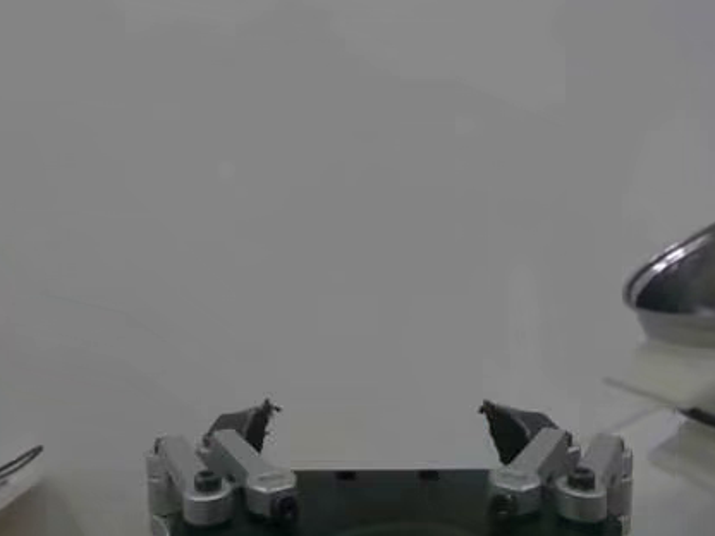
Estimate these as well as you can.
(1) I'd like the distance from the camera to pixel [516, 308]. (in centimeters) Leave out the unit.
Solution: 68.0
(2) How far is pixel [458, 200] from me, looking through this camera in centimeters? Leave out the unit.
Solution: 66.6
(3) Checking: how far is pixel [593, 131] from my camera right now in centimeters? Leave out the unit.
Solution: 65.7
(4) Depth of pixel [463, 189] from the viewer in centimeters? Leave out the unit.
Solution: 66.5
